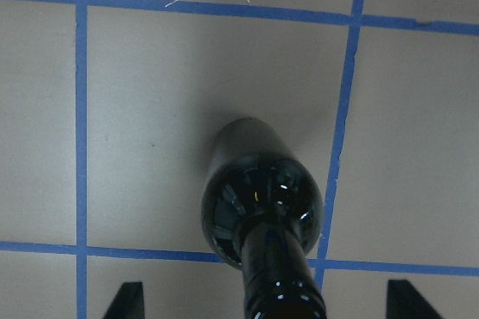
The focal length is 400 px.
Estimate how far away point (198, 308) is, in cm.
41.5
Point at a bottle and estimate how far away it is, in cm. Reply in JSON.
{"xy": [262, 207], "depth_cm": 20.5}
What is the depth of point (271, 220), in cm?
19.3
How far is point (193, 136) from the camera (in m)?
0.374
